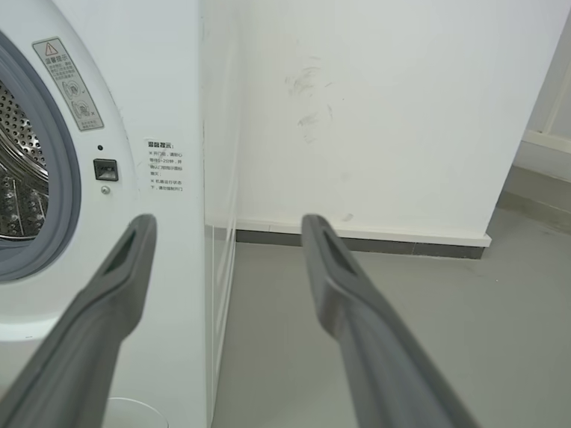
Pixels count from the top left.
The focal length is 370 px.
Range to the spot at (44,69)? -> 0.29 meters
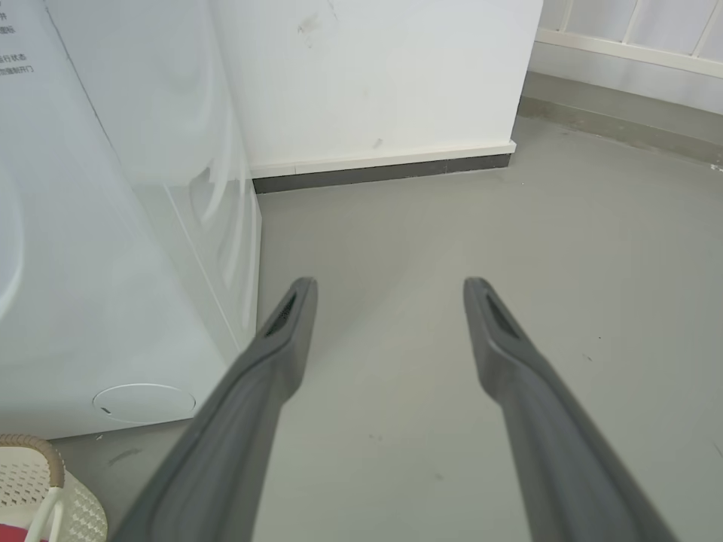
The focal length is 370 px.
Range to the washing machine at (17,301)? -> 0.33 meters
